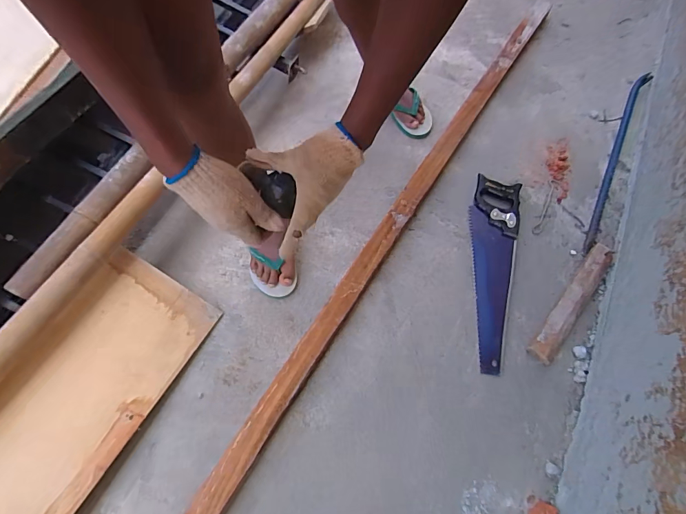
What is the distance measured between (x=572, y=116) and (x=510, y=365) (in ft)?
2.843

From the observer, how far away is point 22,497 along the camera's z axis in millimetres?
651

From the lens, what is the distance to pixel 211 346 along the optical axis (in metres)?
0.867

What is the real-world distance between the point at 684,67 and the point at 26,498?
5.954ft

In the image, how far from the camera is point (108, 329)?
0.787 meters

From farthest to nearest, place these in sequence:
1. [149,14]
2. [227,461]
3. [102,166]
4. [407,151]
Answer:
[407,151], [102,166], [227,461], [149,14]

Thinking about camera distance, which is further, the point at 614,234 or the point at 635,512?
the point at 614,234

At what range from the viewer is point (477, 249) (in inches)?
39.78

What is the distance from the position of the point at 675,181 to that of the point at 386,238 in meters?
0.657

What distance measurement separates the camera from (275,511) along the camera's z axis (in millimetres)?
724

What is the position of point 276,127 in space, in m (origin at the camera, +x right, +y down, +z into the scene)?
(-0.208, -0.403, 1.230)

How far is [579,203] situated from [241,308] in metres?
1.002

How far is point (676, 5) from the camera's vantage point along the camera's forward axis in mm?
1354

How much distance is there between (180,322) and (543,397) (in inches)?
32.68

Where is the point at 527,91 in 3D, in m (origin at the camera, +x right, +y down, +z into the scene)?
(0.612, -0.543, 1.281)

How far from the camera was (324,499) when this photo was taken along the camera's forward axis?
0.731 m

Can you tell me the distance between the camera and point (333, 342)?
86.9 cm

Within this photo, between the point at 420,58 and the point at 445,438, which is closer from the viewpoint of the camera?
the point at 420,58

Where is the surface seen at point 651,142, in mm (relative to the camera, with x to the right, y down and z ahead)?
(868, -322, 1079)

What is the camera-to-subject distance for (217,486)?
70.8 centimetres

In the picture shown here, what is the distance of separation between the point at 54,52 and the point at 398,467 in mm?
1148

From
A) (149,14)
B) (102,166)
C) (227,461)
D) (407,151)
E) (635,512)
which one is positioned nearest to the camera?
(149,14)

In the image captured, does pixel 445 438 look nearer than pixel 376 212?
Yes
